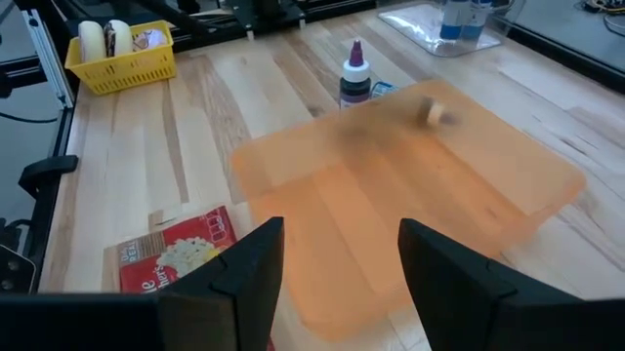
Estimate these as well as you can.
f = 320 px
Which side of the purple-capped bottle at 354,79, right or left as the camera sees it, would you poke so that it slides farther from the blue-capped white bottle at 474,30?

Right

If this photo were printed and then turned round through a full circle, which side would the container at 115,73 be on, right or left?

Left

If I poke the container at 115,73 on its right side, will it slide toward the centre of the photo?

No

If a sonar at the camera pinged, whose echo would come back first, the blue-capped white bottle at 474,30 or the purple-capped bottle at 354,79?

The purple-capped bottle

